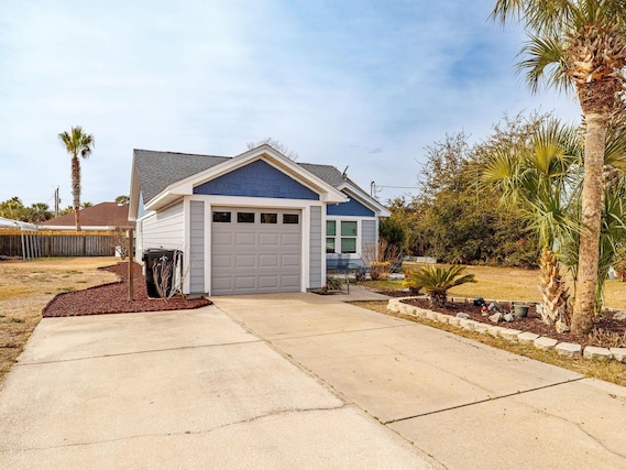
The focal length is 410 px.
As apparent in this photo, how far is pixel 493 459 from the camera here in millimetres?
2638

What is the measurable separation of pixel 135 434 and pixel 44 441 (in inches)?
23.6

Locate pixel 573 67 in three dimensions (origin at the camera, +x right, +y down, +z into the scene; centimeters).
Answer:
(374, -240, 571)

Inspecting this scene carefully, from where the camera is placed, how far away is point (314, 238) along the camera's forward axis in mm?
10832

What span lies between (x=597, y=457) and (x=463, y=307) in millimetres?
5297

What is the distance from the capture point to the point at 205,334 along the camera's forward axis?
6.16m

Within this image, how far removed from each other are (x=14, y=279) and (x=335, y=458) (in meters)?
15.2

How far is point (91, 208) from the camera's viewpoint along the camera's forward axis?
120 feet

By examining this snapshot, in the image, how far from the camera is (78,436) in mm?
2999

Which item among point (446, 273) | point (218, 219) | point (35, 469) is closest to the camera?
point (35, 469)

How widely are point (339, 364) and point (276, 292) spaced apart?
235 inches

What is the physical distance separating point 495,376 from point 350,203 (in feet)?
42.7

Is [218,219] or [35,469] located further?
[218,219]

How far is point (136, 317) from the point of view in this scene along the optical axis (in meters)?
7.46

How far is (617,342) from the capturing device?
5226 mm

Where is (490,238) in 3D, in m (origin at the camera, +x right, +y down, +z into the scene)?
(9.24, 0.18, 20.88)

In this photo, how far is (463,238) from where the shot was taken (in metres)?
21.6

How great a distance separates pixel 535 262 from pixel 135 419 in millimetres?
19448

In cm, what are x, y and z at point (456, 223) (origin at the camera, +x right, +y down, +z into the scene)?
(765, -58, 2146)

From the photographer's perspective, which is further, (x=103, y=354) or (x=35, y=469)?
(x=103, y=354)

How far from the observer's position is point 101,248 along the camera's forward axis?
28068mm

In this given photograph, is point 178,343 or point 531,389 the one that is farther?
point 178,343

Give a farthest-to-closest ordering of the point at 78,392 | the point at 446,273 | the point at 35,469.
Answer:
the point at 446,273
the point at 78,392
the point at 35,469
